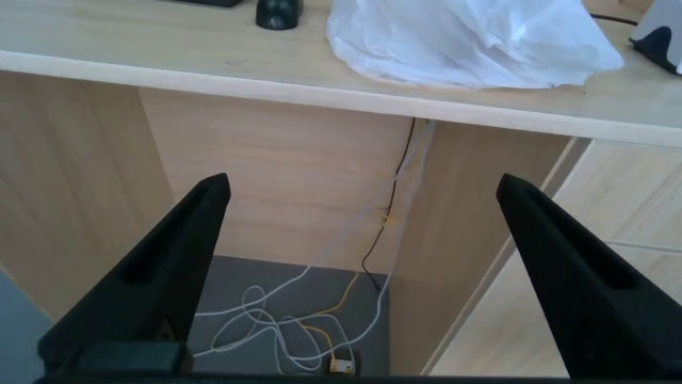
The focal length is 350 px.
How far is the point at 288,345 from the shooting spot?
3.508ft

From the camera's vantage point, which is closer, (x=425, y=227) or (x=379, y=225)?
(x=425, y=227)

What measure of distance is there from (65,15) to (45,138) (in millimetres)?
362

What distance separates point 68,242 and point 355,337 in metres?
0.789

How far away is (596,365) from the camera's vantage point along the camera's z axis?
0.266 ft

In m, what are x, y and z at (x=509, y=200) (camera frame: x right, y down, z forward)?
(0.061, 0.000, 0.124)

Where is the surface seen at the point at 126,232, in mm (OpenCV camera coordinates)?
(-531, 83, 872)

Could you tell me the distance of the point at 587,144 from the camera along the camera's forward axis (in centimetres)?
32.8

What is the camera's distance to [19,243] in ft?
2.000

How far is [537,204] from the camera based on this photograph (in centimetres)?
11.4

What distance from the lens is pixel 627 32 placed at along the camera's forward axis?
485mm

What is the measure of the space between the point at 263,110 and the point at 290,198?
292 mm

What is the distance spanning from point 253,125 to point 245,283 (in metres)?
0.568

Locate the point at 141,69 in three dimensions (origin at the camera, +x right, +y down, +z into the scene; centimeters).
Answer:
(-17.6, -11.5, 31.0)

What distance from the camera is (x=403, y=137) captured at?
86.4 cm

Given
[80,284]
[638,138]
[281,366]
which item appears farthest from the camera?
[281,366]

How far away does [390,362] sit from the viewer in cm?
105.2

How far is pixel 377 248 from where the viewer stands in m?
1.140

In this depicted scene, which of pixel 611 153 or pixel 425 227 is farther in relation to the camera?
pixel 425 227

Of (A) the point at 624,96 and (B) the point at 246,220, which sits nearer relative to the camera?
(A) the point at 624,96

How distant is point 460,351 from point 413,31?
1.790 feet

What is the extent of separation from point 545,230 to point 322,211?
97.3 cm

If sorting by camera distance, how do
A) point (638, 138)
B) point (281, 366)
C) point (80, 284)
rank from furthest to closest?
point (281, 366) > point (80, 284) > point (638, 138)
